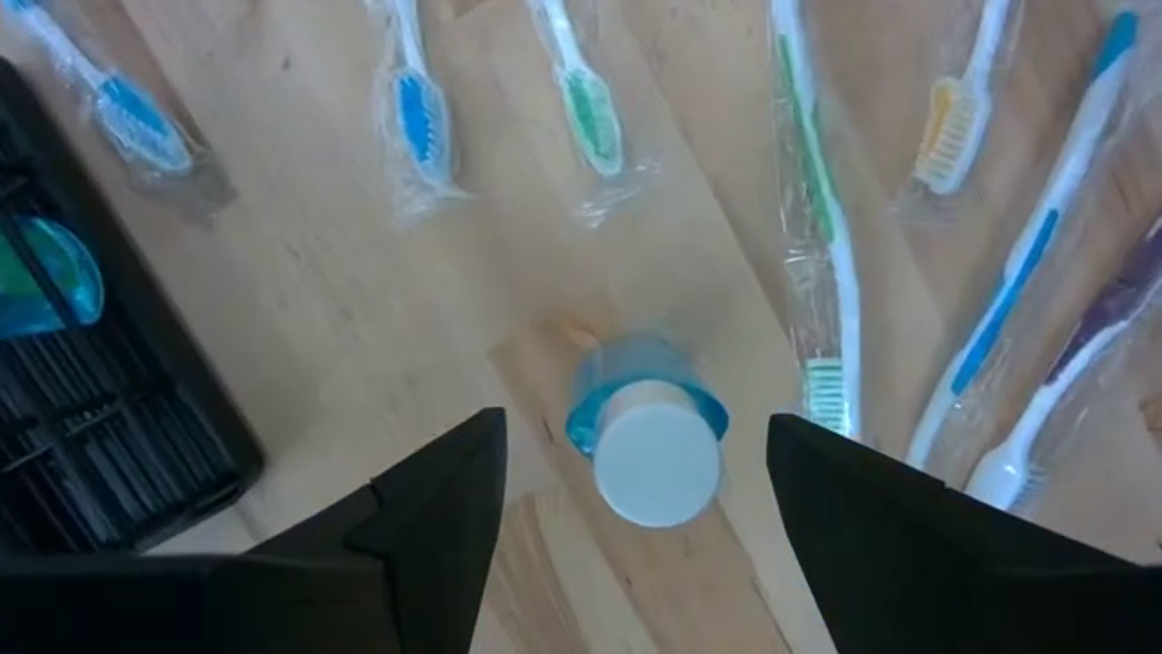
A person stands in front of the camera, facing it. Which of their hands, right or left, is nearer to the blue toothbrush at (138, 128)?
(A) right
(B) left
A
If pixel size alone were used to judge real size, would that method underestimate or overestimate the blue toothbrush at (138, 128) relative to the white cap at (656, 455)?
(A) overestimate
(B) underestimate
B
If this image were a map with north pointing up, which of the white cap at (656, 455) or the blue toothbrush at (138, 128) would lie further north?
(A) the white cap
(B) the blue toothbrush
B
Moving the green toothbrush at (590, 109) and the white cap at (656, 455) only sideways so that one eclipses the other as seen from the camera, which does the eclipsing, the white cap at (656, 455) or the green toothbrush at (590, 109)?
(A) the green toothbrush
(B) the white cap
B
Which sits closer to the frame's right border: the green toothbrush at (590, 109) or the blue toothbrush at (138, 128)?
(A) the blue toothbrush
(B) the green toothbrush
B
